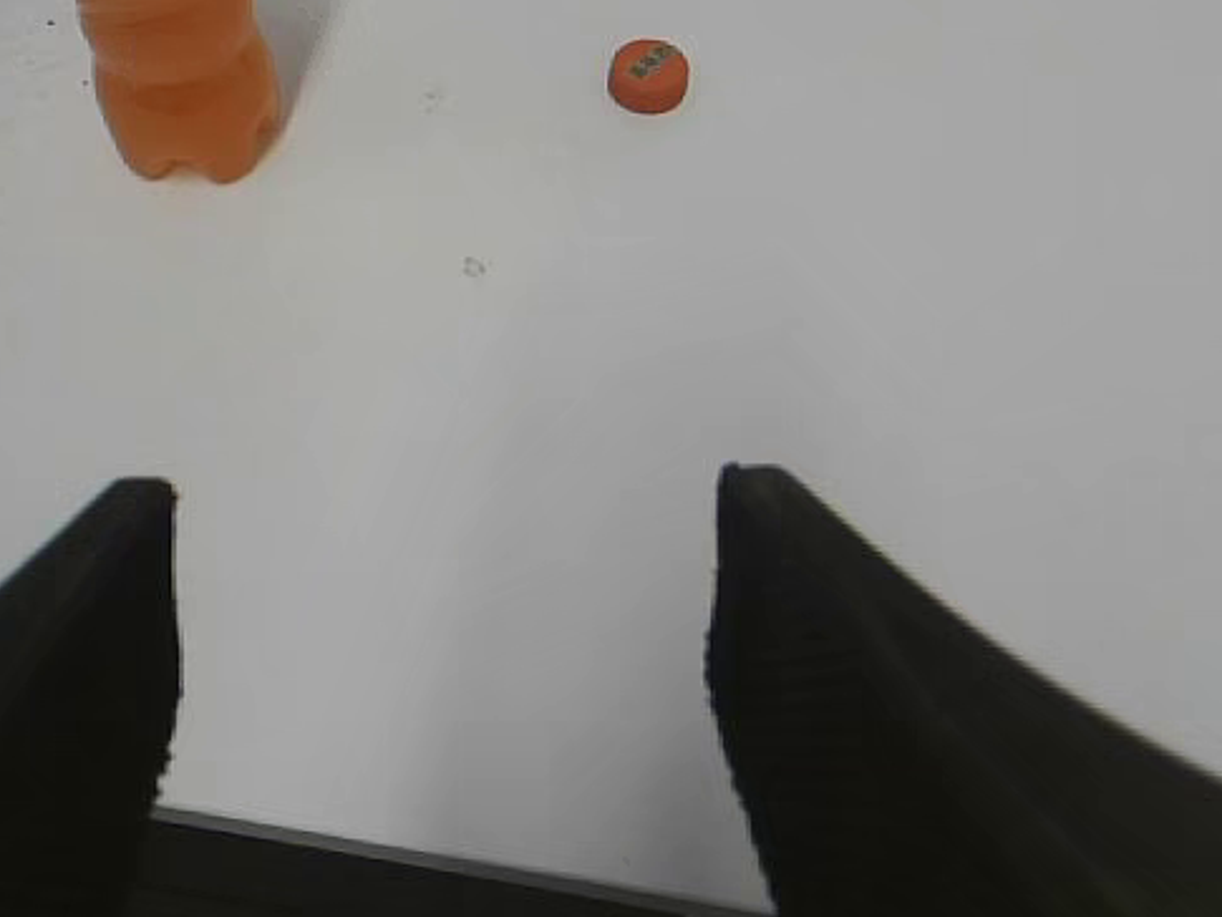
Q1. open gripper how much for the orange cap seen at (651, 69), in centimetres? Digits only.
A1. 2.9

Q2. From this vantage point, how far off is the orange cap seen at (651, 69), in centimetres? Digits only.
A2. 46.2

